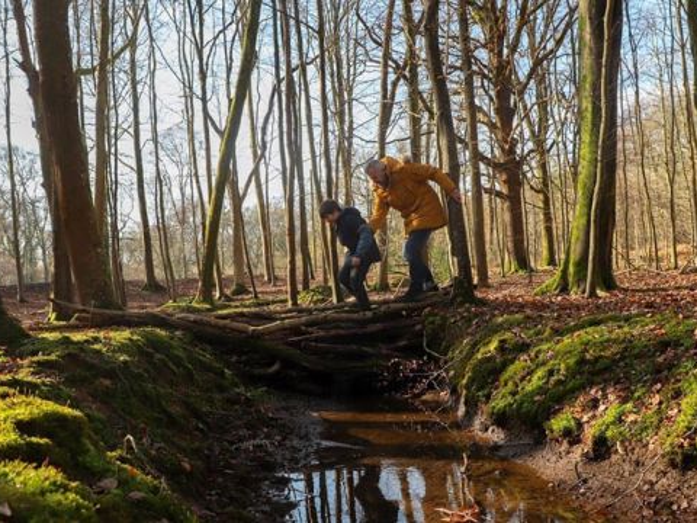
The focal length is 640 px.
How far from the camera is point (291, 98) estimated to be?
11.8m

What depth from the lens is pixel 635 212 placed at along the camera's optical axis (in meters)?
48.7

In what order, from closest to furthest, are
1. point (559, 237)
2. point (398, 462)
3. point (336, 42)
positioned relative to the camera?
point (398, 462), point (336, 42), point (559, 237)

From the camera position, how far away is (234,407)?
7.31 meters

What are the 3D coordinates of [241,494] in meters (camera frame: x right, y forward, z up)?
(-0.78, 4.72, -1.71)

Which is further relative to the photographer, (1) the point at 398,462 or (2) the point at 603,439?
(1) the point at 398,462

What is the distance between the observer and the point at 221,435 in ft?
20.2

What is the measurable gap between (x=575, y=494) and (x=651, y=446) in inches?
24.3

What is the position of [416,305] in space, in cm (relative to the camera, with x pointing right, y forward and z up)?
(97, 919, -63)

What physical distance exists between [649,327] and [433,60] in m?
4.81

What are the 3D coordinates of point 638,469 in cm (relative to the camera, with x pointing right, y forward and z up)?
(191, 422, -137)

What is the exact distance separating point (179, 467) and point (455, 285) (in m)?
5.21

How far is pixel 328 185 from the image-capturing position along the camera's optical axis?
1204 cm

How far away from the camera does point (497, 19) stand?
1613 cm

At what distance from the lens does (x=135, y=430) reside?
185 inches

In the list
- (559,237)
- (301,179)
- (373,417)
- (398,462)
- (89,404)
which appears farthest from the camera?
(559,237)

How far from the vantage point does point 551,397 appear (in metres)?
5.42

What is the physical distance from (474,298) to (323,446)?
3512 mm

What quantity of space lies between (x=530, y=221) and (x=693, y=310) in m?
36.5

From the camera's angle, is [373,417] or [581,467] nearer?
[581,467]

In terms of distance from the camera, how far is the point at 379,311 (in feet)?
29.9

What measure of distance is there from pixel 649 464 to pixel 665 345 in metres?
1.28
